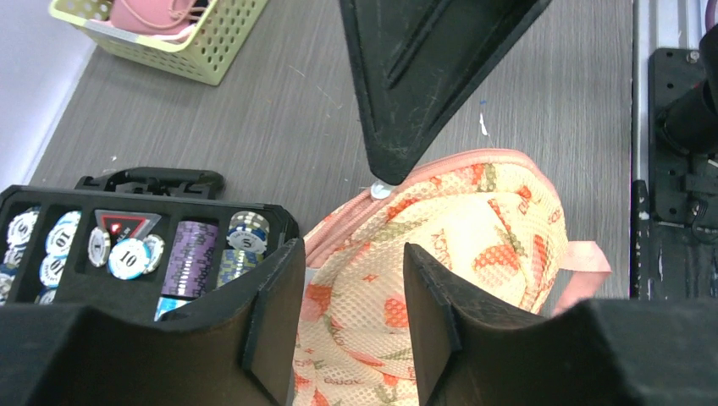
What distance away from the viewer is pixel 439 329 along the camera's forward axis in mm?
81

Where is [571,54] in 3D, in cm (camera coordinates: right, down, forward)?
(24.7, -17.5, 42.0)

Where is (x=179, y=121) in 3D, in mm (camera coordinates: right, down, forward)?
(-230, -108, 467)

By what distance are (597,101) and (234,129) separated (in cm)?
42.1

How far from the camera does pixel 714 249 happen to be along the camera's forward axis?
335mm

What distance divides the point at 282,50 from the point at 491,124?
283mm

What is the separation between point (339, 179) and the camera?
41.3cm

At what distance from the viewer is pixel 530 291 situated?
0.581 ft

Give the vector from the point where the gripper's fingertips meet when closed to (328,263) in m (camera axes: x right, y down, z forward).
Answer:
(-0.011, 0.008, 0.015)

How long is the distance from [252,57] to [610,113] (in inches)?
17.08

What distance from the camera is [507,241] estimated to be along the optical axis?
6.69 inches

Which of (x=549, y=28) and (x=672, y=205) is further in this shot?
(x=549, y=28)

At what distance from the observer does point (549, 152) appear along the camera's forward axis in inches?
15.30

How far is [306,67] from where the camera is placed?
1.527ft

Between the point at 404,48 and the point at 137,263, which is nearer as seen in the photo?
the point at 404,48

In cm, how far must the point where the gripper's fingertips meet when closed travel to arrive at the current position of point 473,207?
5.8

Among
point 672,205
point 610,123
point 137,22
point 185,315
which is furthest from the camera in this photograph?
point 137,22

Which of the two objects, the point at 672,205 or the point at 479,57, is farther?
the point at 672,205

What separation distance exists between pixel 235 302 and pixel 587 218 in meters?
0.380

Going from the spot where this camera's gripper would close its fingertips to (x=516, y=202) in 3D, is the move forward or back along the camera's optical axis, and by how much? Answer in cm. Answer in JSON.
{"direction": "forward", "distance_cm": 2.2}

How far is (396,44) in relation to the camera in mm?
116

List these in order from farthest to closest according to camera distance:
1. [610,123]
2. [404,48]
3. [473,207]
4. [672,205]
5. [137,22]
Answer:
[137,22]
[610,123]
[672,205]
[473,207]
[404,48]

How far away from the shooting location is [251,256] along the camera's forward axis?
0.329 meters

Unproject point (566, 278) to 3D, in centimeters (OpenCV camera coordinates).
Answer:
(19.8, 7.0, 34.8)

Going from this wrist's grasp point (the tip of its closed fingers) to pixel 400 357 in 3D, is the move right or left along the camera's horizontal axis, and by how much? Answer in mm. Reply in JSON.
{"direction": "right", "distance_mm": 23}

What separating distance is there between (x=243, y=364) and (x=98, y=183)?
1.364ft

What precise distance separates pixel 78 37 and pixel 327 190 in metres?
0.445
